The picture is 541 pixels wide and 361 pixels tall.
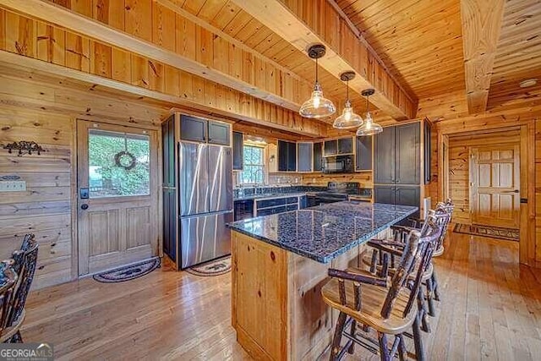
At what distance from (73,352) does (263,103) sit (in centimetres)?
363

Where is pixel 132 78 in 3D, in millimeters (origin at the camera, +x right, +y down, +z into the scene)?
(-1440, -1065, 2383)

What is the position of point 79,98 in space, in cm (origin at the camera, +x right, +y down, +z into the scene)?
(-244, -105, 293)

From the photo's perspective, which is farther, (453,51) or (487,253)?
(487,253)

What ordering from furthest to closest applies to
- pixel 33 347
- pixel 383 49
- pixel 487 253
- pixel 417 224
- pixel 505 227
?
pixel 505 227 → pixel 487 253 → pixel 417 224 → pixel 383 49 → pixel 33 347

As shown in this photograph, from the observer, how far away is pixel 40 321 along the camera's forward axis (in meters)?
2.03

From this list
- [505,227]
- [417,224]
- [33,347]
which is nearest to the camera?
[33,347]

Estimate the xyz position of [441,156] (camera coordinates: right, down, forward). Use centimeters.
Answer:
(318, -44, 425)

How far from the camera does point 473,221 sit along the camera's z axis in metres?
5.78

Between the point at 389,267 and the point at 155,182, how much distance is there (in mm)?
3405

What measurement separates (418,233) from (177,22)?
228 centimetres

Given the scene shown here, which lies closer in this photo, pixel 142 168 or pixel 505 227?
pixel 142 168

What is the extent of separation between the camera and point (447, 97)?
13.0ft

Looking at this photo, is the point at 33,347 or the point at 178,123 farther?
the point at 178,123

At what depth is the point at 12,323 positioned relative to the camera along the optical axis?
4.13ft

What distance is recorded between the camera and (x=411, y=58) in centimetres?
269

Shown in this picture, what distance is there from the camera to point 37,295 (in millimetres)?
2496

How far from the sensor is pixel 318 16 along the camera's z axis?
5.39 feet

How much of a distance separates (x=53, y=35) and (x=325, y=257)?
2.75 metres

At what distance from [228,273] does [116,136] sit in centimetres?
252

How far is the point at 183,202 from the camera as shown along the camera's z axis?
3143mm

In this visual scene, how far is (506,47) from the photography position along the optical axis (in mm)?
2148

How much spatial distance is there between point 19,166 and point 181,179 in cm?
170
